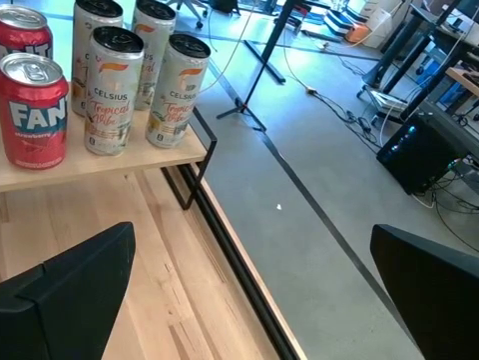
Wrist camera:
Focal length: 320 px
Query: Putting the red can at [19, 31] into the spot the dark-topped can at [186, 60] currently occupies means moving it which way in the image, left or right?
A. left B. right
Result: B
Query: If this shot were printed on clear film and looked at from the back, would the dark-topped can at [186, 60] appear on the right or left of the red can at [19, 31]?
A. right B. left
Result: B
